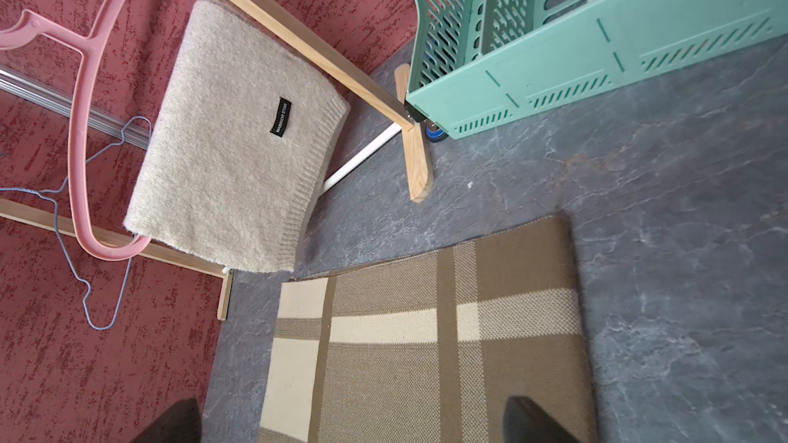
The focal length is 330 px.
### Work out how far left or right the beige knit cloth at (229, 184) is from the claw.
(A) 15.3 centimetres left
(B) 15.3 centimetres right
A

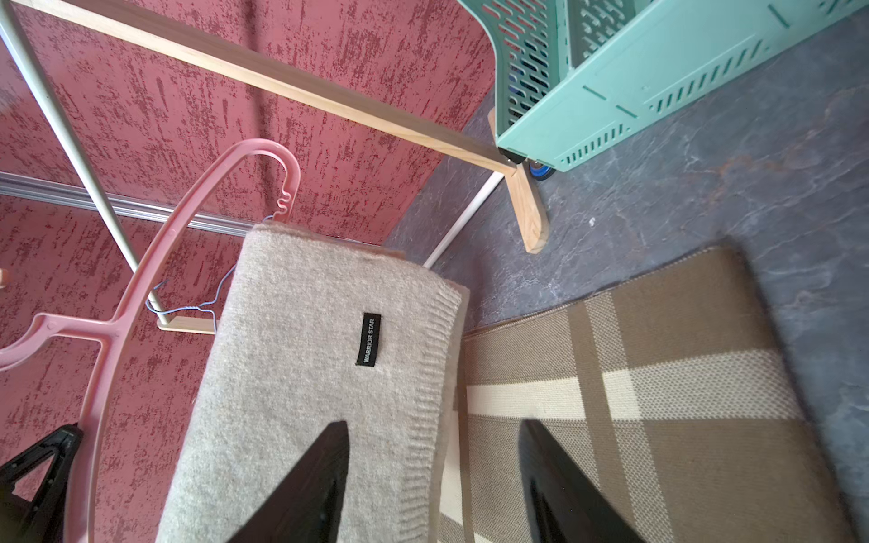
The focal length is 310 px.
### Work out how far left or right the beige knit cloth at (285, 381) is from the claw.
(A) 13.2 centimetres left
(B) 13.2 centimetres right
A

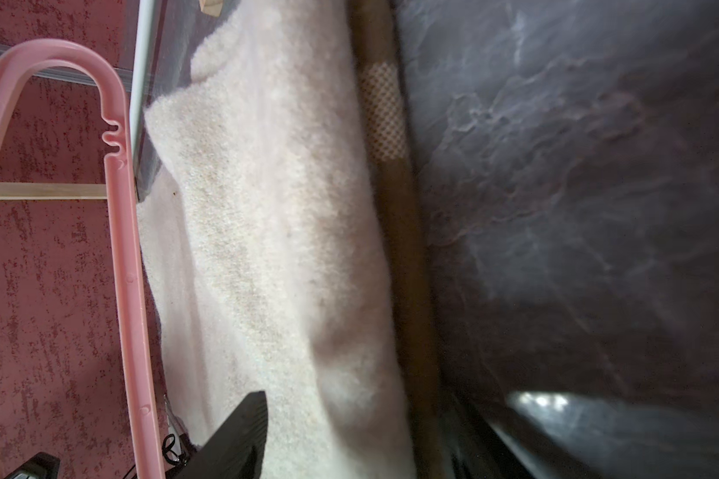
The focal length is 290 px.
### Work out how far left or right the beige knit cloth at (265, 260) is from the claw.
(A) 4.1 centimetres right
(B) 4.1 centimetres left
B

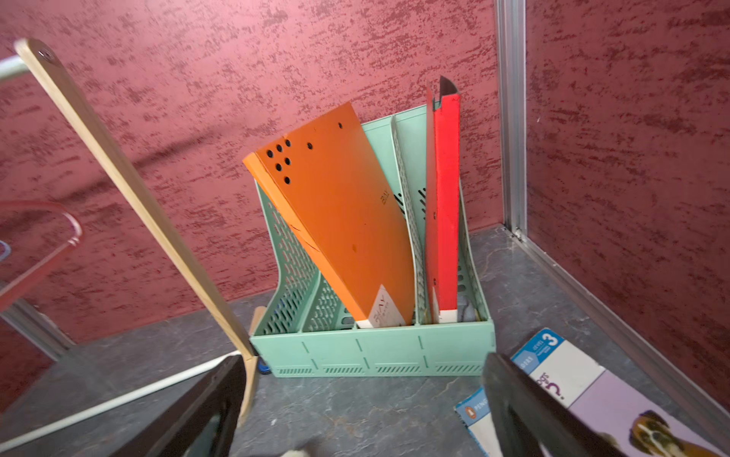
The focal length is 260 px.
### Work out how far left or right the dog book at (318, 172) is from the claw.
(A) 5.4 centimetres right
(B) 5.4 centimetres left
B

